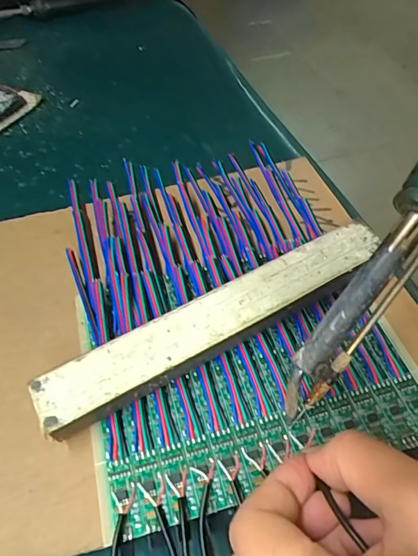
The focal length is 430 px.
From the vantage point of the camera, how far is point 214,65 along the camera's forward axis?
59.7 centimetres

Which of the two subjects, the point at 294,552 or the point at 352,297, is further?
the point at 352,297

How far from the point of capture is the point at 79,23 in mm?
551

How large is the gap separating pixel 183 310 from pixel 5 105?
1.088ft

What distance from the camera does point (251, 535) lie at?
0.138 m

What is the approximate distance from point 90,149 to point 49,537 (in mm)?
321

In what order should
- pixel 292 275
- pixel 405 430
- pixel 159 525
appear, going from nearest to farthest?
pixel 159 525, pixel 405 430, pixel 292 275

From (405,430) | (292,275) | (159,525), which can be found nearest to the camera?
(159,525)

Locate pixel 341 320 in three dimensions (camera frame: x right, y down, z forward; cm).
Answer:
(5.7, 1.8, 18.2)

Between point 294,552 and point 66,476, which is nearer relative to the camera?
point 294,552

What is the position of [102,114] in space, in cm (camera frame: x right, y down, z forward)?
(-11.2, -17.2, 44.7)

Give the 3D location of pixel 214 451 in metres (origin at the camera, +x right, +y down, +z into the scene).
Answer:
(0.002, 0.080, 0.196)

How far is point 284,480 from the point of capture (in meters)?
0.166

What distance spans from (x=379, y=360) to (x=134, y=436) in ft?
0.429

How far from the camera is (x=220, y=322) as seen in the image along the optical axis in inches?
8.41

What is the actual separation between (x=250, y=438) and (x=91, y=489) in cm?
7.5

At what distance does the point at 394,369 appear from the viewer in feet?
0.723

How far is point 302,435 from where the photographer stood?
200 millimetres

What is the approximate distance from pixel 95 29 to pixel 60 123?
20.6cm

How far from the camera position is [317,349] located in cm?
18.3

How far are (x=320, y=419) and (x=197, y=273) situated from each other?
0.106 meters

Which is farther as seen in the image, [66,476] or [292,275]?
[292,275]

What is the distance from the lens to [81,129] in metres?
0.418
